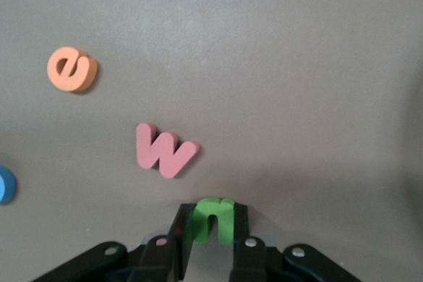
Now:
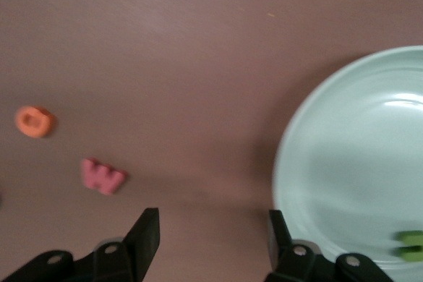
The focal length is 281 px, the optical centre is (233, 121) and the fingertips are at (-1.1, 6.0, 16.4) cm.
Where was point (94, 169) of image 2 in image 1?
[153, 140]
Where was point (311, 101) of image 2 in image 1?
out of view
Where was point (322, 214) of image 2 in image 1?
out of view
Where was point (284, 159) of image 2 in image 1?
out of view
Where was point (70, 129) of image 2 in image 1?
[119, 81]
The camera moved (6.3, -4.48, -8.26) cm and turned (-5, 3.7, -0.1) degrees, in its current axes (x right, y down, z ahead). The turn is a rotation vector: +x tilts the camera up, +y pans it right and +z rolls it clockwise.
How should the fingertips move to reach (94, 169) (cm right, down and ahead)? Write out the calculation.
Same point in image 1: (153, 140)
Lens distortion: small
With the camera's turn undone = (153, 140) rotated by (5, -3.7, 0.1) degrees = (133, 115)
Disparity in y = 115 - 169 = -54 px
Pixels from centre = 115 - 121 = -6 px
Depth = (focal length * move down - pixels from centre * move ahead) / disparity = (281 * (-4.48) - (-6) * (-8.26)) / (-54) = (-1258.88 - 49.56) / (-54) = -1308.44 / (-54) = 24.2 cm
Right of the camera ~ -12.1 cm
Down from the camera ~ 4.3 cm
From the fingertips = (right, down, depth) - fingertips = (-12.1, 4.3, 24.2) - (-1.1, 6.0, 16.4) = (-11.0, -1.7, 7.8) cm
Would closing now pinch that exact spot? no
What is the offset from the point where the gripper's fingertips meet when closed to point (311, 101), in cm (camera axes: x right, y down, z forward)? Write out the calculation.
Same point in image 1: out of view, so can't triangulate
Estimated depth ~ 19.7 cm
Right of the camera = (x - centre x) * depth / focal length = (311 - 233) * 19.7 / 281 = 5.5 cm
Down from the camera = (y - centre y) * depth / focal length = (101 - 121) * 19.7 / 281 = -1.4 cm
From the fingertips = (right, down, depth) - fingertips = (5.5, -1.4, 19.7) - (-1.1, 6.0, 16.4) = (6.6, -7.4, 3.3) cm
Would closing now pinch that exact spot? no
